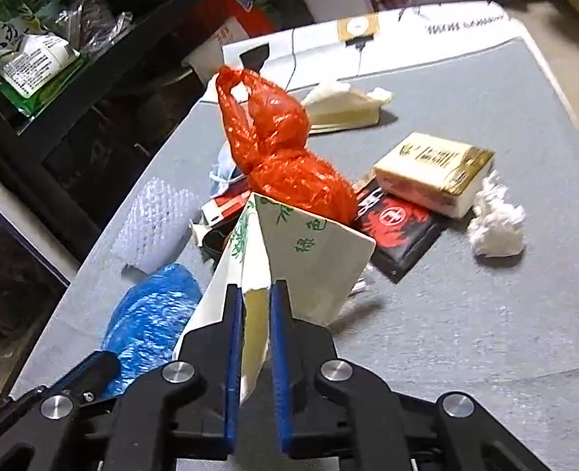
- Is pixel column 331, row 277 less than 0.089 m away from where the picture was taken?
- nope
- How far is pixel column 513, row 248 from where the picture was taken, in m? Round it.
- Somewhere near 0.21 m.
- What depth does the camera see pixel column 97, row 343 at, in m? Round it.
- About 0.30 m.
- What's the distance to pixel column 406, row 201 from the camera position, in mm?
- About 276 mm from the camera.
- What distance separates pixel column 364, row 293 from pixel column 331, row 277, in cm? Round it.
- Roughly 6 cm.
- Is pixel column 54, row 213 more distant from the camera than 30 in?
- nope
